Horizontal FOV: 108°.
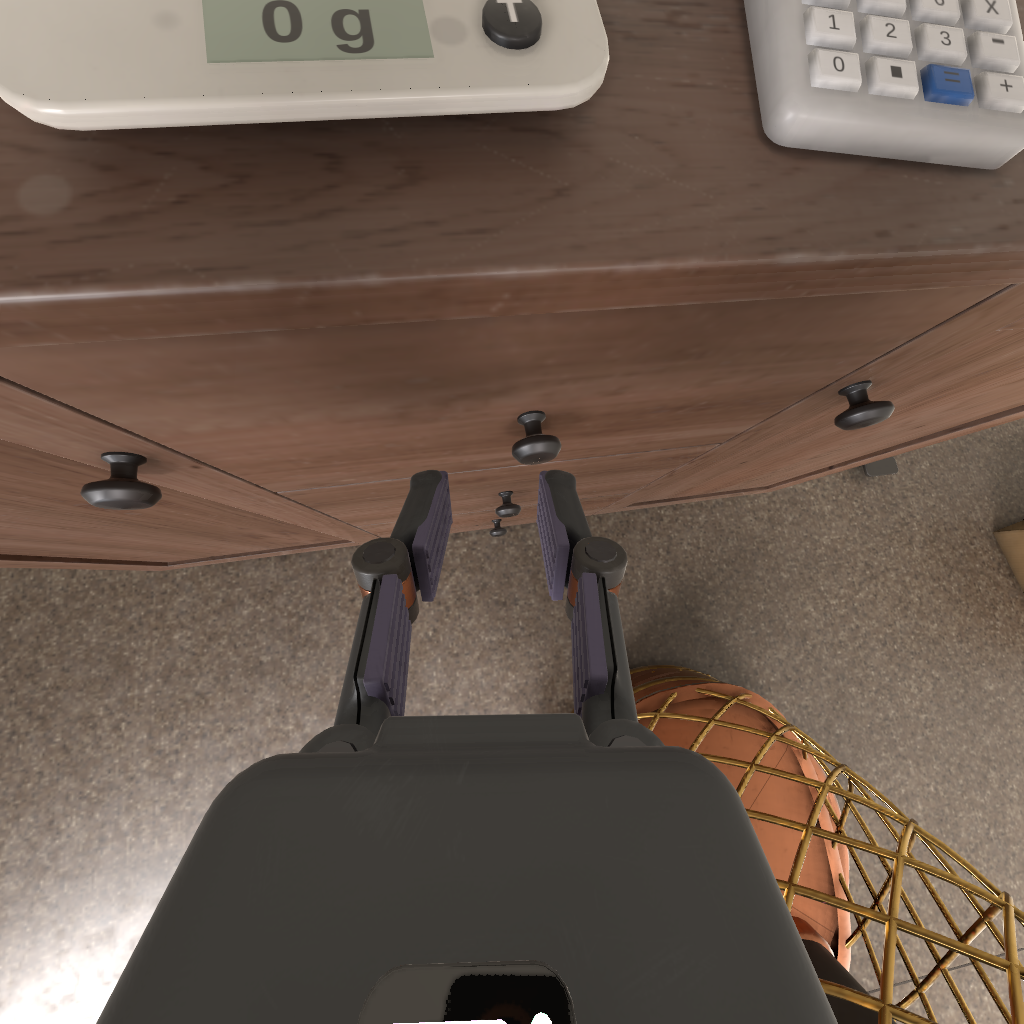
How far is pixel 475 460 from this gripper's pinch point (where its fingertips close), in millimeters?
209

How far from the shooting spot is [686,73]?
0.14m

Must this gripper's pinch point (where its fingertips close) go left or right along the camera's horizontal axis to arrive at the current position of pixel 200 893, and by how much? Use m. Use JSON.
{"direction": "left", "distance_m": 0.026}

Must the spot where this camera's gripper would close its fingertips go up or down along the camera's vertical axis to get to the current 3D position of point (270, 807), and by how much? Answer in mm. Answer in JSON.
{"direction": "down", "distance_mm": 33}

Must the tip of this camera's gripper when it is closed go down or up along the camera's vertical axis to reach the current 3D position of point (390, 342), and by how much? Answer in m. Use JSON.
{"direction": "up", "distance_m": 0.076}

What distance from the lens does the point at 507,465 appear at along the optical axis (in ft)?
1.21

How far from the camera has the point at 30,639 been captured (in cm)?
77.7

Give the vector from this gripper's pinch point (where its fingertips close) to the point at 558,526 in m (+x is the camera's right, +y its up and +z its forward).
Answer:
(0.021, -0.002, -0.023)

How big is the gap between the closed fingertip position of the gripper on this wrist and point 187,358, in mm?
143

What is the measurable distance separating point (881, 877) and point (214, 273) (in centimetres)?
149.9

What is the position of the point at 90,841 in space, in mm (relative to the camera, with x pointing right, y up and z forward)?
(-827, -646, 727)

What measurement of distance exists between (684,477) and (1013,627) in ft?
3.98

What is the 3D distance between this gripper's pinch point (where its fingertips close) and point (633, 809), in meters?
0.10

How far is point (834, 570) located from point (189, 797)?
1576 mm

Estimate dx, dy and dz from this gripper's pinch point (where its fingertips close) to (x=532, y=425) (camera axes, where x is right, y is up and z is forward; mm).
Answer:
(21, 61, 116)

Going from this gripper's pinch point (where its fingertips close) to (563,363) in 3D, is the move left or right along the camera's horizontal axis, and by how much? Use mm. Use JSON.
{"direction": "right", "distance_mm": 34}

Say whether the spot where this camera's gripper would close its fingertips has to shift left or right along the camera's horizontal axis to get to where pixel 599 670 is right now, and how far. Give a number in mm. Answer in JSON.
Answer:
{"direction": "right", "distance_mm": 24}

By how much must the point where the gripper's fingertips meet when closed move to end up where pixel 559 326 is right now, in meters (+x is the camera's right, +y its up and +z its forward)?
(0.028, 0.085, 0.030)

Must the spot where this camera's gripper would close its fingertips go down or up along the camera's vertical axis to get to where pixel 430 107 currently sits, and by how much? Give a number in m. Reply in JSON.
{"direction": "up", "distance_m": 0.119}

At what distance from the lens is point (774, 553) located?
37.97 inches
